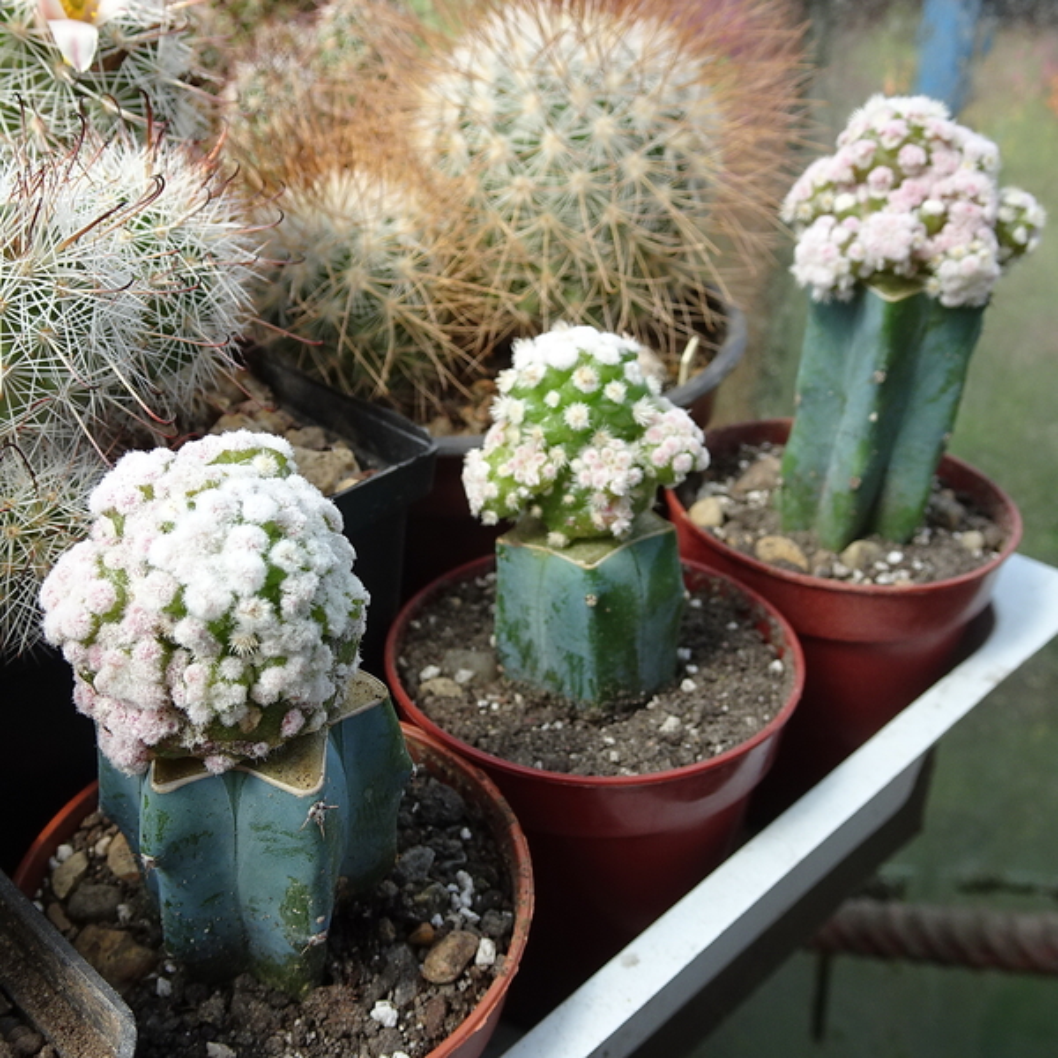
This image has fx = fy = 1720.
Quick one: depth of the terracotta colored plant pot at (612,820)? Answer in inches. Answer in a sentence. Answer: Relative to the camera, the terracotta colored plant pot at (612,820) sits at a depth of 14.2 inches.
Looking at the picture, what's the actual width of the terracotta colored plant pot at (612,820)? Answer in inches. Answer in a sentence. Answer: A gripper closing on the terracotta colored plant pot at (612,820) needs an opening of about 3.1 inches.
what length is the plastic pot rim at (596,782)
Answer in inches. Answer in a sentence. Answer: The physical length of the plastic pot rim at (596,782) comes to roughly 3.5 inches.
